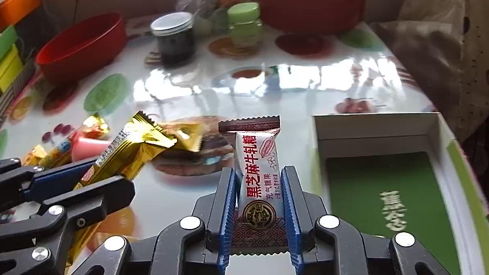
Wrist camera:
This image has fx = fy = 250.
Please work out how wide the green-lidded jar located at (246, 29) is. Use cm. 5.2
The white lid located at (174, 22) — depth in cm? 36.6
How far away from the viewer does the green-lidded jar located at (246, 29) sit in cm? 38.1
